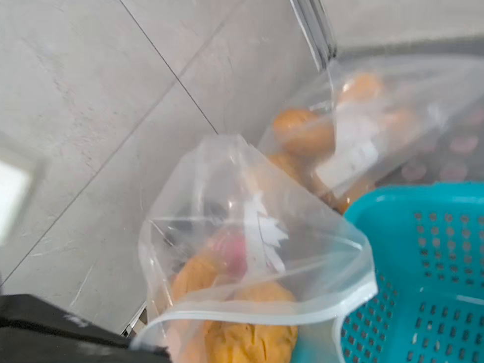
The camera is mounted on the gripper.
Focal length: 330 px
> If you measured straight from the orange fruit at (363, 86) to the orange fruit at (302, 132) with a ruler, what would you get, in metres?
0.087 m.
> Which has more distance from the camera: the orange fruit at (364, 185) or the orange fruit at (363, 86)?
The orange fruit at (363, 86).
